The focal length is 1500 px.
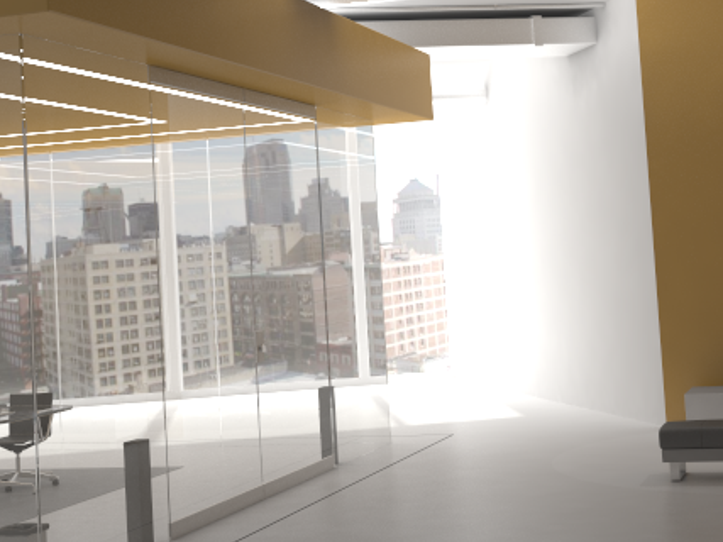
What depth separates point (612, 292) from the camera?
16.6m

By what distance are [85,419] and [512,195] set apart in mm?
11222

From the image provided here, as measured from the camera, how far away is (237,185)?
39.1ft

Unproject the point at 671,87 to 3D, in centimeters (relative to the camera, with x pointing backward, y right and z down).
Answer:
(-1525, 317, -188)

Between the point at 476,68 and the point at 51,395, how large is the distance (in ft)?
42.7

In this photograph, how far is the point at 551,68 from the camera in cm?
1800

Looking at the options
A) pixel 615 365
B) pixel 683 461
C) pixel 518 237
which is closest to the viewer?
pixel 683 461

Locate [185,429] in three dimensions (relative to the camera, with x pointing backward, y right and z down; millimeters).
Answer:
(-10793, -1247, 1113)

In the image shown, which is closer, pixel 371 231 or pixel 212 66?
pixel 212 66

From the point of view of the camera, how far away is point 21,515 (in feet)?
29.1

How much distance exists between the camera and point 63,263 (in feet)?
30.2

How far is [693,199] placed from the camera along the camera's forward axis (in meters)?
15.2

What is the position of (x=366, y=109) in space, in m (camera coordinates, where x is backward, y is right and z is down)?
(-14.28, 0.05, -1.55)

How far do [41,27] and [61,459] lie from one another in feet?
8.44

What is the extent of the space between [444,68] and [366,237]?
6.64 m

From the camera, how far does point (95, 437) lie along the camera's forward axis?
375 inches

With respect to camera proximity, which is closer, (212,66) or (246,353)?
(212,66)

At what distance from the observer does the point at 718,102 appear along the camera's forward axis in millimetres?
15103

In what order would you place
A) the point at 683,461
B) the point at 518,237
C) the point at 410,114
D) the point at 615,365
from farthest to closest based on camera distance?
the point at 518,237 > the point at 615,365 > the point at 410,114 > the point at 683,461

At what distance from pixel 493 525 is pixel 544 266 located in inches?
344

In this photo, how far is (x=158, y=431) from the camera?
10361mm

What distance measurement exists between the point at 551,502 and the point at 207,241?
318cm

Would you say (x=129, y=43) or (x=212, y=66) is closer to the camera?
(x=129, y=43)
